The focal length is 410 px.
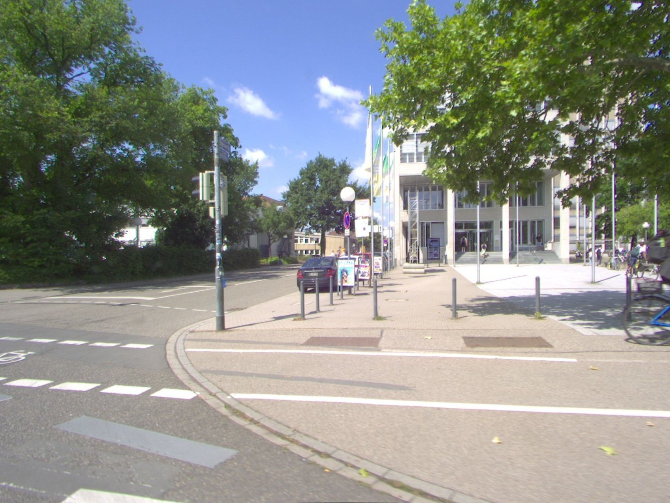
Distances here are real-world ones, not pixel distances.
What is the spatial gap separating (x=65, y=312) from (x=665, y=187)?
56.6 feet

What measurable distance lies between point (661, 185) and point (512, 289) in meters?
7.06

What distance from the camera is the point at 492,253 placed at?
42.6m

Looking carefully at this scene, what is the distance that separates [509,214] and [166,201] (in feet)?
115

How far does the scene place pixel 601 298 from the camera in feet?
43.4

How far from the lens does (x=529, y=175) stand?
10.0 meters

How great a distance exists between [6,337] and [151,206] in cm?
2384

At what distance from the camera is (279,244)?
7377cm

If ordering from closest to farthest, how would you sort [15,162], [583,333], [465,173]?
[583,333]
[465,173]
[15,162]

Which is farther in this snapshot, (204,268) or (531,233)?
(531,233)

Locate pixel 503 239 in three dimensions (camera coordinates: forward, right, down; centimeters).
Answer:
(4056, 1686, -113)

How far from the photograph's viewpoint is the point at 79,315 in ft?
35.6

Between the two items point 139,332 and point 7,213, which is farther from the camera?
point 7,213

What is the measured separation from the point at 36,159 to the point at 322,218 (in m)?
50.1

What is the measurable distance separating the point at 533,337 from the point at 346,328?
131 inches

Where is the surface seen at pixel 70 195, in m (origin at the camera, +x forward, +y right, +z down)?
(22.67, -14.29, -2.87)

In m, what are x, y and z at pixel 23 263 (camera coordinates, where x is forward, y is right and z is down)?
(20.42, -15.13, 0.57)

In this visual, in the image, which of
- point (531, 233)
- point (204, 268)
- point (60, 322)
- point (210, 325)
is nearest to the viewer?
point (210, 325)

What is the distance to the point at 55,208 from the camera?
73.5ft

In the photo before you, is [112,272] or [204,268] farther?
[204,268]

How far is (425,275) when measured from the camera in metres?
26.9

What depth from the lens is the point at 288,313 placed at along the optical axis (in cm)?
1049

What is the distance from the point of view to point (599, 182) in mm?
10153
